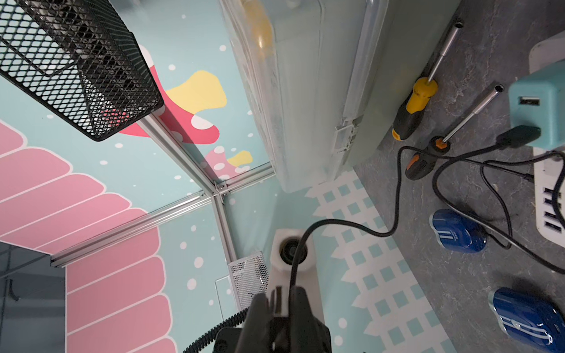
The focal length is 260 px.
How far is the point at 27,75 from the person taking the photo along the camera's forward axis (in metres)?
0.205

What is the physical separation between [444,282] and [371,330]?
0.249 metres

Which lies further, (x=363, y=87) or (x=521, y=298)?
(x=521, y=298)

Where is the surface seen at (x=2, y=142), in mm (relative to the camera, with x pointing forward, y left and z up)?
(459, 507, 58)

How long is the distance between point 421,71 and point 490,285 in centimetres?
29.9

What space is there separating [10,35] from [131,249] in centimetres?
76.6

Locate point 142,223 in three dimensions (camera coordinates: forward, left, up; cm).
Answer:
(82.5, 44.6, -13.7)

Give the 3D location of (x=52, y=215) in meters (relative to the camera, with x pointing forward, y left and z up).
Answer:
(0.666, 0.594, -0.094)

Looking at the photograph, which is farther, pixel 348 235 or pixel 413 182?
pixel 348 235

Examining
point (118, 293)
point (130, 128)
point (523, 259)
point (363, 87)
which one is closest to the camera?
point (363, 87)

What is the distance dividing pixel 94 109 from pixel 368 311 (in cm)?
70.9

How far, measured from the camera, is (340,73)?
0.275 m

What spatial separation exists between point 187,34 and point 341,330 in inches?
27.82

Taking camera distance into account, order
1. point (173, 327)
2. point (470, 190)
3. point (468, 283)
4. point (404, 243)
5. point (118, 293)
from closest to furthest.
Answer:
point (470, 190) < point (468, 283) < point (404, 243) < point (173, 327) < point (118, 293)

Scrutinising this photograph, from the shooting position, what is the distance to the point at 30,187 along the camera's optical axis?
1.849 ft

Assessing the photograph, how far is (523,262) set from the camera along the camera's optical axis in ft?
1.031

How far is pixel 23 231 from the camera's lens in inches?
26.46

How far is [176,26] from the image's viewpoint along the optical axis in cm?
40.1

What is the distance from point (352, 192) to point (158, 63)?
61.4 cm

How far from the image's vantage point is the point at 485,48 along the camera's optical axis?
256 mm

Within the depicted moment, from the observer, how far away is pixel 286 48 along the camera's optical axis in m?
0.225

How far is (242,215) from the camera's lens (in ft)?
2.725
